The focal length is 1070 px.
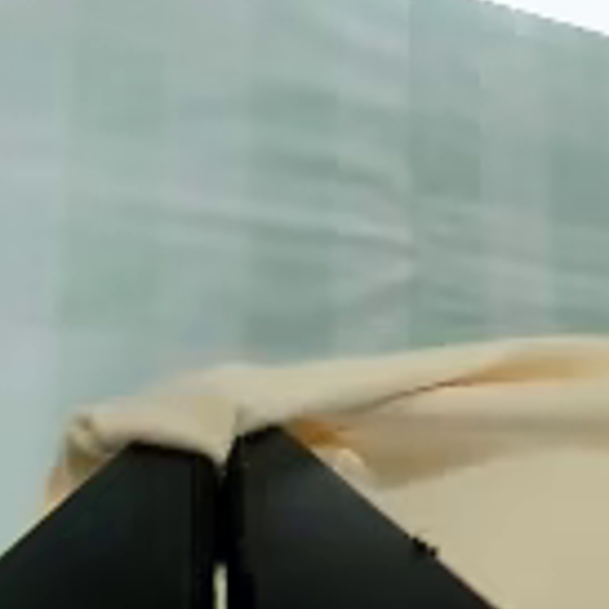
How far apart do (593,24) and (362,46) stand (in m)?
0.141

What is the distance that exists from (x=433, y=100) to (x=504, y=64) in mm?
49

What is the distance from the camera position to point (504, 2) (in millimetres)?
529

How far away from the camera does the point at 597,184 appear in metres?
0.534

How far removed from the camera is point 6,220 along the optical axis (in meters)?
0.396

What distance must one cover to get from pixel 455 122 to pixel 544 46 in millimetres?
73

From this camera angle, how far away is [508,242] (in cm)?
50.2

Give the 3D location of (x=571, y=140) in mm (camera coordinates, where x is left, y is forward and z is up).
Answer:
(-131, 531, 81)

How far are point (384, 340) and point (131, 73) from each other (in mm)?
155

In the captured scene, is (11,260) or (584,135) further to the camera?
(584,135)

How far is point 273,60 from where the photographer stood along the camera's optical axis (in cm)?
46.3

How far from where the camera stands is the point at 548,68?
53.4cm

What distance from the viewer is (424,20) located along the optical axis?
1.655ft

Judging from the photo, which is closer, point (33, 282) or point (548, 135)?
point (33, 282)

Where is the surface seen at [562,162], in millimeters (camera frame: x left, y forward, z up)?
(-125, 526, 69)

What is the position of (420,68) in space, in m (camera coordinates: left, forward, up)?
(-0.054, 0.498, 0.110)

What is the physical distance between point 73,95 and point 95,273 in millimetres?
73

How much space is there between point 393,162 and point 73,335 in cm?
16.9

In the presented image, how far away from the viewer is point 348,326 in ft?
1.491

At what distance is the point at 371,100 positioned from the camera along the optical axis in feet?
1.582
